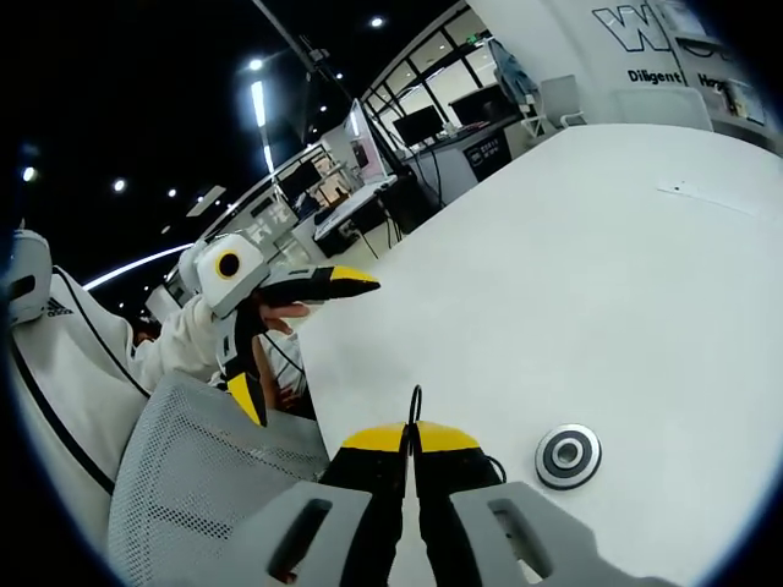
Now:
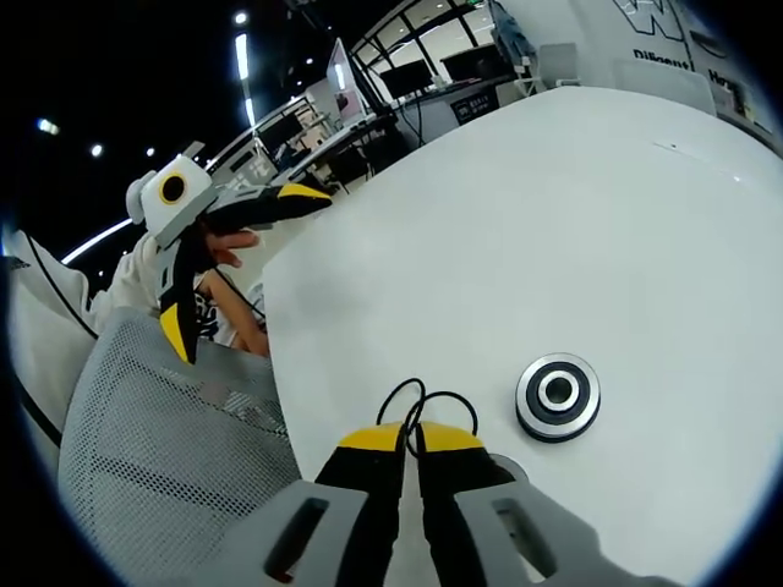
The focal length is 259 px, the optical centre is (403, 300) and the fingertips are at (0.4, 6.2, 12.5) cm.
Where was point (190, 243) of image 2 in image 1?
[246, 314]
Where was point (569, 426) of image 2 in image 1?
[576, 478]
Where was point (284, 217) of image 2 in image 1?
[337, 296]
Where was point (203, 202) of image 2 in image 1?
[257, 278]
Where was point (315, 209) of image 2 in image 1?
[364, 291]
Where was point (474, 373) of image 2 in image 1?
[499, 430]
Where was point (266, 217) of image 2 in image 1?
[319, 295]
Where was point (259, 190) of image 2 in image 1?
[311, 270]
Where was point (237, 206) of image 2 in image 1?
[291, 283]
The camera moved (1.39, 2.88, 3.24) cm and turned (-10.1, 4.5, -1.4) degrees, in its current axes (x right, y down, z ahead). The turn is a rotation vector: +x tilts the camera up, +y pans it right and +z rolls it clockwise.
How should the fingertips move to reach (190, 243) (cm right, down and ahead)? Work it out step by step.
Match in image 1: (246, 314)
Lens distortion: too large to triangulate
Depth by eye ≈ 17.6 cm
Right of the camera ≈ -19.9 cm
Down from the camera ≈ -5.2 cm
Offset = (right, down, depth) − fingertips = (-19.9, -5.2, 17.6) − (0.4, 6.2, 12.5) = (-20.3, -11.4, 5.1) cm
Between the fingers? no
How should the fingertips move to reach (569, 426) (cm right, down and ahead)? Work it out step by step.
Match in image 1: (576, 478)
Lens distortion: too large to triangulate
Depth by eye ≈ 8.5 cm
Right of the camera ≈ 7.1 cm
Down from the camera ≈ 5.4 cm
Offset = (right, down, depth) − fingertips = (7.1, 5.4, 8.5) − (0.4, 6.2, 12.5) = (6.7, -0.8, -4.0) cm
Between the fingers? no
